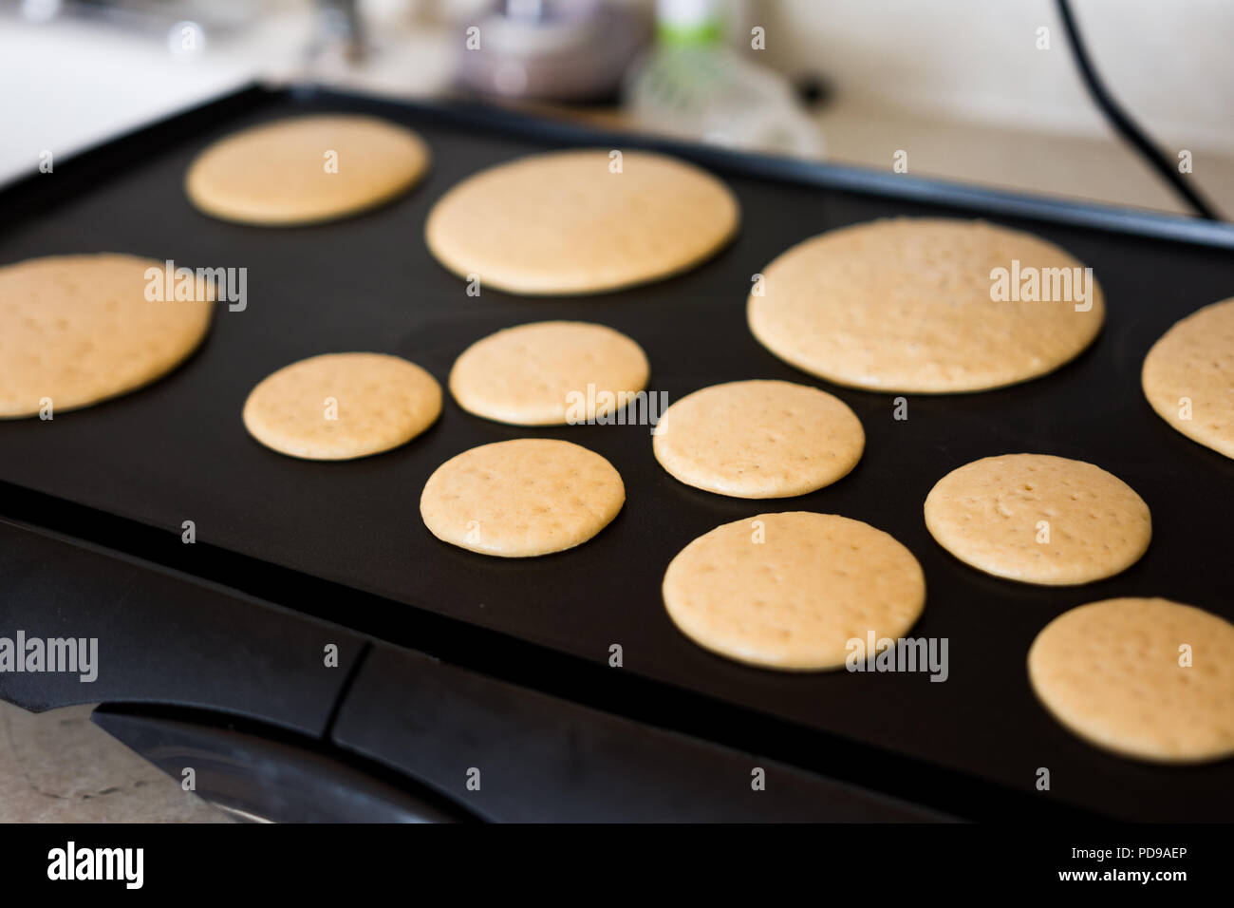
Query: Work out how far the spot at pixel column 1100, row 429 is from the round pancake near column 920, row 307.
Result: 75 millimeters or so.
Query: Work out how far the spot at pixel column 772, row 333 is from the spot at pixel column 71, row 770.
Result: 251 millimeters or so.
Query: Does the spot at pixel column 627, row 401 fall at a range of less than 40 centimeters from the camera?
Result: No.
